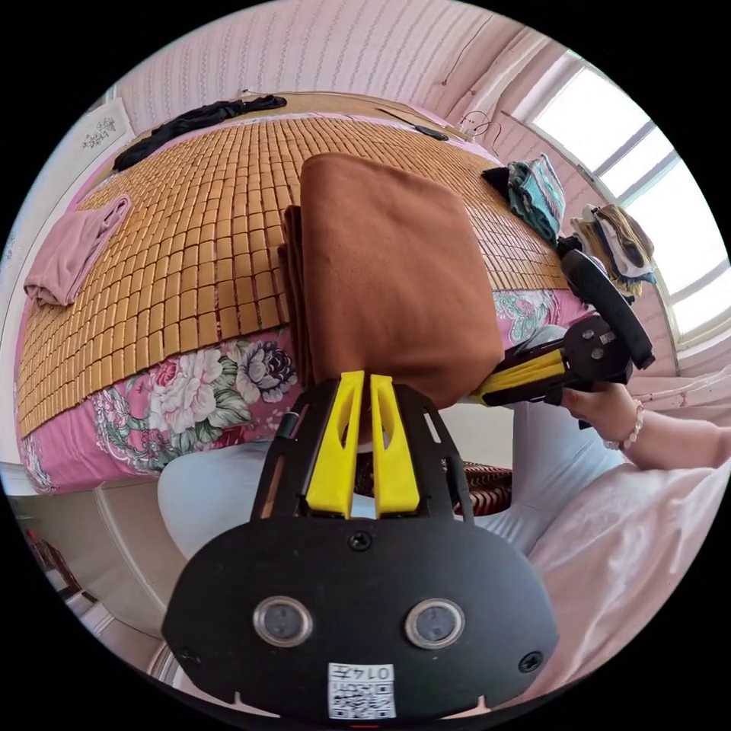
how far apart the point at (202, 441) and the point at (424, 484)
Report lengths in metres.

Around 0.261 m

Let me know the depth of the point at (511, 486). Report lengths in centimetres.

Around 30.5 cm

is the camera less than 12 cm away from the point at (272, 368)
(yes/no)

No

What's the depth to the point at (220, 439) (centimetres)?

Around 21.4 cm

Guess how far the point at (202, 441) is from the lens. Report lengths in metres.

Around 0.204 m

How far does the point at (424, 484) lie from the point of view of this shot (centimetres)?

Around 6.6 cm

